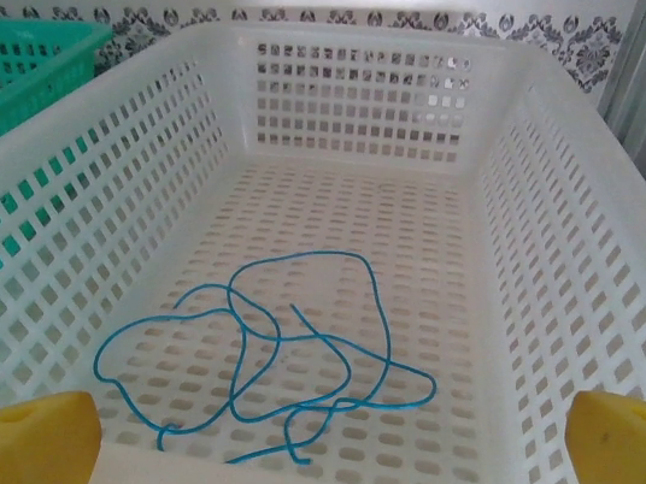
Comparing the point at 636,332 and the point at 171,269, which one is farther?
the point at 171,269

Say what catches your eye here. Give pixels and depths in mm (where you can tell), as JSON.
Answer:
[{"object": "thin blue cable", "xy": [279, 335]}, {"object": "white basket", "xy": [357, 89], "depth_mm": 343}]

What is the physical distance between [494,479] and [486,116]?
237mm

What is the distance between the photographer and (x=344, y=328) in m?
0.250

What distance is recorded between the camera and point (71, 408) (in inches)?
3.36

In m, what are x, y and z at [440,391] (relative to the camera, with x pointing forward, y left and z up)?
(0.220, -0.055, -0.070)

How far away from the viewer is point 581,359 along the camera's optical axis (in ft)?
0.582

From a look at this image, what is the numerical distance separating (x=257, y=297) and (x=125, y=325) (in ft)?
0.227

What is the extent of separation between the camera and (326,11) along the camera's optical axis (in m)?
0.412

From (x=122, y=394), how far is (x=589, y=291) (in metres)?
0.206

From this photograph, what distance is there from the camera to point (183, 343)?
0.240m

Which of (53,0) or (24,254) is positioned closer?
(24,254)

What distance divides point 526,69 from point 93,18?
0.358 m

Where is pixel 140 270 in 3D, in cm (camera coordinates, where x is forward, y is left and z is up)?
(26.2, 10.0, -1.6)

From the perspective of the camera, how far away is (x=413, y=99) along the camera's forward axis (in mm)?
339

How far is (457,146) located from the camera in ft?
1.141

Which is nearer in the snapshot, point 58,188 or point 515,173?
point 58,188

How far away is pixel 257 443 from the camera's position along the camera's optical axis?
19.9 cm
